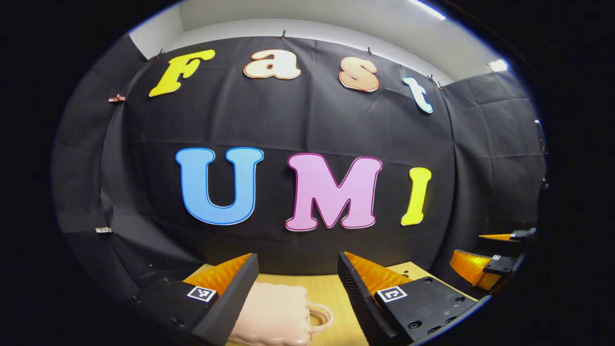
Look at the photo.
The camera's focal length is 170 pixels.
(1) Tell me the distance from the viewpoint to the spot at pixel x=279, y=255.
Solution: 21.2 inches
(2) Estimate the distance between the camera and the spot at pixel x=179, y=250.
Solution: 19.6 inches
(3) Need depth of the spot at pixel x=160, y=129 from the camera.
Solution: 18.2 inches
(4) Which is nearer in depth, the spot at pixel x=273, y=213 or the spot at pixel x=429, y=175?
Solution: the spot at pixel x=273, y=213
(5) Out of the spot at pixel x=294, y=218 and the spot at pixel x=399, y=115, which is closer in?
Solution: the spot at pixel x=294, y=218
